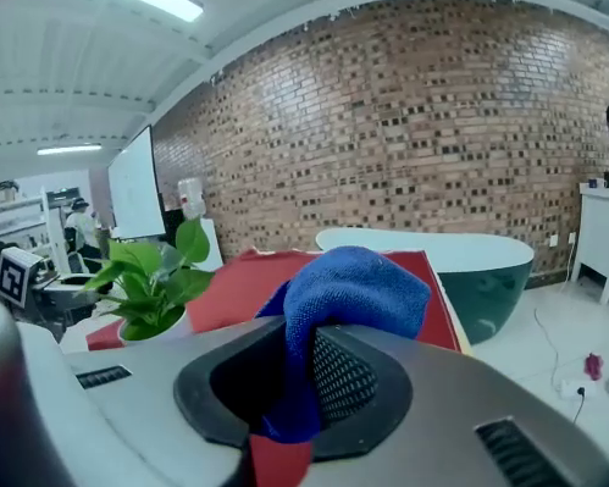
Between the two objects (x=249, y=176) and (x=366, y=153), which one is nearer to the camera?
(x=366, y=153)

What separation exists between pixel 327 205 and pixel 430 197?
91.7 cm

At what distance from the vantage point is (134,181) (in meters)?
1.489

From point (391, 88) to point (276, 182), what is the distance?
142.1 centimetres

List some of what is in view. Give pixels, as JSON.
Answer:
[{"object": "plant", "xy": [153, 274]}, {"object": "cloth", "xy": [355, 289]}]

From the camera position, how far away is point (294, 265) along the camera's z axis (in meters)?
0.592

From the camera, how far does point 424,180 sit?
1.341 metres

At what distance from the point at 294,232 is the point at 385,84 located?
5.458 feet

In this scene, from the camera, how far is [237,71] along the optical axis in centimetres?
162.4

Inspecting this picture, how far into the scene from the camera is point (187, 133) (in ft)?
7.238

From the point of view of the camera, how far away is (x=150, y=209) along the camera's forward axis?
1.479m

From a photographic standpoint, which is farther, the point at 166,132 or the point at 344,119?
the point at 166,132

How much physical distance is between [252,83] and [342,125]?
4.033ft

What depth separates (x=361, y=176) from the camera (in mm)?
1525

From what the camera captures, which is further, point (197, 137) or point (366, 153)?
point (197, 137)

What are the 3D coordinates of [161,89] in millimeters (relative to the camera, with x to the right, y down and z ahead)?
(-2670, -2820, 2189)

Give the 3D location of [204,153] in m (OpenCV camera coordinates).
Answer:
(-1.384, -1.231, 2.160)

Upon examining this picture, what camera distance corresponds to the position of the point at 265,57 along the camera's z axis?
4.776ft
